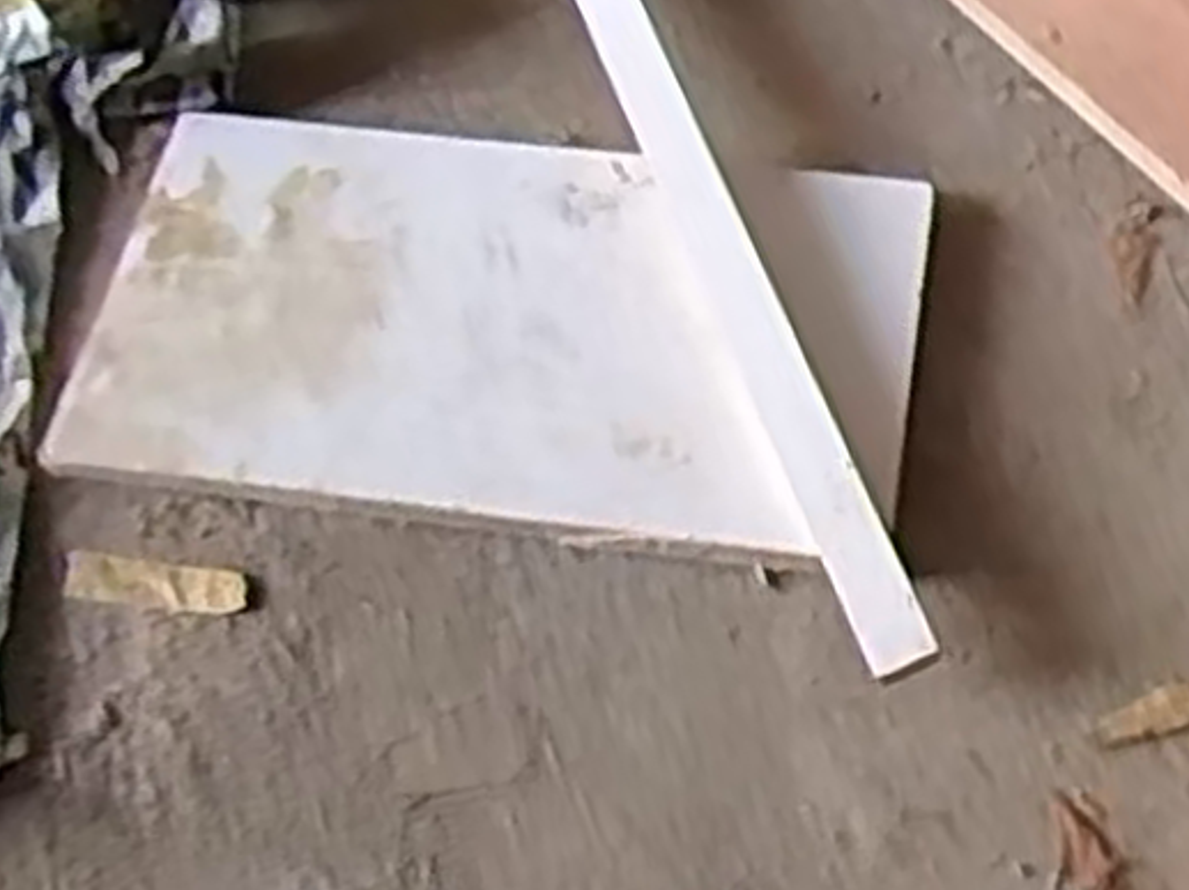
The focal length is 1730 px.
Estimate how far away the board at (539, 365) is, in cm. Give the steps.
Opposite edges: (103, 297), (914, 377)
True span ≈ 27.0 cm
Apparent span = √((914 − 103)² + (377 − 297)²) = 815 px
Depth = focal length × true span / apparent span = 1730 × 27.0 / 815 = 57.3 cm
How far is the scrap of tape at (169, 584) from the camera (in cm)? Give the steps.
Opposite edges: (63, 574), (252, 599)
True span ≈ 6.1 cm
Apparent span = √((252 − 63)² + (599 − 574)²) = 191 px
Depth = focal length × true span / apparent span = 1730 × 6.1 / 191 = 55.3 cm
